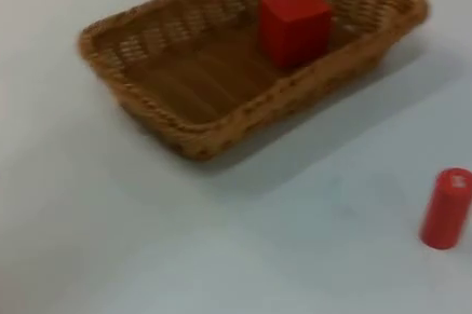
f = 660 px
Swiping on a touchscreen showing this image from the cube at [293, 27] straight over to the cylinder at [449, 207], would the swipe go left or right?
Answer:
right
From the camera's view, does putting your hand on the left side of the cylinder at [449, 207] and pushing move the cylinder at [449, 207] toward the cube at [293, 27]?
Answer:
no
